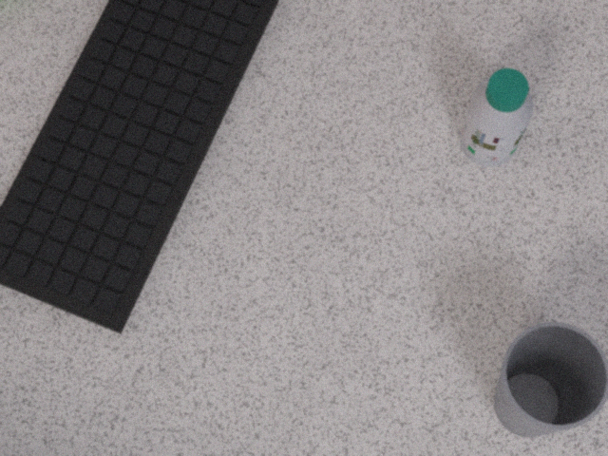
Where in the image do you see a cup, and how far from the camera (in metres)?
(551,380), 0.885 metres

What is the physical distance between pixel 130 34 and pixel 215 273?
0.701 feet

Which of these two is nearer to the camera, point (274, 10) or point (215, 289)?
point (215, 289)

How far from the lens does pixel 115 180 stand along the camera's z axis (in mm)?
932

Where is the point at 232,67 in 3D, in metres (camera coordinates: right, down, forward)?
(-0.059, -0.131, 0.965)

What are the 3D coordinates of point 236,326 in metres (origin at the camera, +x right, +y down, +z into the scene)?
(-0.053, 0.076, 0.911)

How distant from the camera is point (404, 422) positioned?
2.910 ft

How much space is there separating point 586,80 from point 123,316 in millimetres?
424

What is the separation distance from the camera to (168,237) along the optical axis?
0.93m

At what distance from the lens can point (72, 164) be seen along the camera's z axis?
0.94 m

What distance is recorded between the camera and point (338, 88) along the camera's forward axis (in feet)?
3.19

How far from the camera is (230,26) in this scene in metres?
0.97

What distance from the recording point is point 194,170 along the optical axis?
938 millimetres

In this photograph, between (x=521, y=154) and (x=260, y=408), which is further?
(x=521, y=154)

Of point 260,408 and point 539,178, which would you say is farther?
point 539,178

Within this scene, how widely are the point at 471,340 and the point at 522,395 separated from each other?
56 mm

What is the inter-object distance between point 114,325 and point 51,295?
55 millimetres

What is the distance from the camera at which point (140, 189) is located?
92.9 centimetres
